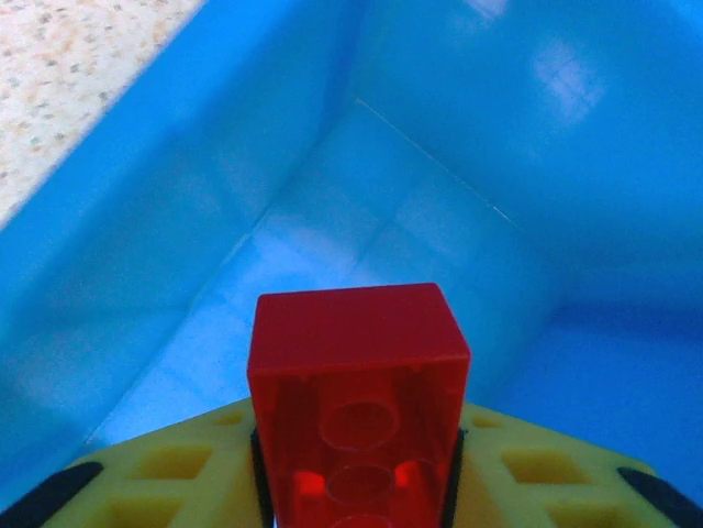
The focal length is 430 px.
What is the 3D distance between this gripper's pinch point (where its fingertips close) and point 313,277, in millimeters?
87

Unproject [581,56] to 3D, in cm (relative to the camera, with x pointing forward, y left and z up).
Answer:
(10.3, -5.6, 5.0)

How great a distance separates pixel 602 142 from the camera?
12.0 cm

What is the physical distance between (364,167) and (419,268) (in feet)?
0.159

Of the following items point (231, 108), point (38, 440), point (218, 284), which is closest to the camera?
point (231, 108)

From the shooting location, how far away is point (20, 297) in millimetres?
63

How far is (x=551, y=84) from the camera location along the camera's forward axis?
0.115 metres

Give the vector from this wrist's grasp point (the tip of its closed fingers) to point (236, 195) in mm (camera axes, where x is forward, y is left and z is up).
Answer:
(33, 35, 54)

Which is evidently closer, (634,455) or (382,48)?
(634,455)

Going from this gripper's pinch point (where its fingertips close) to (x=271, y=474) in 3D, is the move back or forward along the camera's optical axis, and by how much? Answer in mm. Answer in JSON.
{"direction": "back", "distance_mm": 23}

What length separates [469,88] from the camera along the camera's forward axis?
135mm

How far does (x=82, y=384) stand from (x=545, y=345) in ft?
0.545

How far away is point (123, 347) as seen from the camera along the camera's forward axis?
12.2 cm

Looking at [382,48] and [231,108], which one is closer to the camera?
[231,108]

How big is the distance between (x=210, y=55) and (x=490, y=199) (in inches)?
5.47

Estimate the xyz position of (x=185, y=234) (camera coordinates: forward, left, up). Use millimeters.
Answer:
(109, 43, 7)

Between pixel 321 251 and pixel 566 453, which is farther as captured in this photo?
pixel 321 251

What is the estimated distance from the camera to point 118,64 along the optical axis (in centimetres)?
17.3

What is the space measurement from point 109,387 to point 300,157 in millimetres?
103

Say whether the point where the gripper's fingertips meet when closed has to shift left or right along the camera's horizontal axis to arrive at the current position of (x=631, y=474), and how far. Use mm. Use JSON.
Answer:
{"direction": "right", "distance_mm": 38}

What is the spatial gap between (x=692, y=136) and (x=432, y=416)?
9.4 cm

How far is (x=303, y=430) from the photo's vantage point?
6.7 centimetres

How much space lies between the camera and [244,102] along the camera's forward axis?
8.7 centimetres

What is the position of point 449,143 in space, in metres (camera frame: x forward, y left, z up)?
(0.166, -0.038, 0.047)

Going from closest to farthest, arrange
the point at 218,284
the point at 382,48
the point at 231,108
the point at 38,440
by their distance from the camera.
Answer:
the point at 231,108
the point at 38,440
the point at 382,48
the point at 218,284

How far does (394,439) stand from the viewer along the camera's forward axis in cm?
6.9

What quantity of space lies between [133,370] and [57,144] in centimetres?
9.5
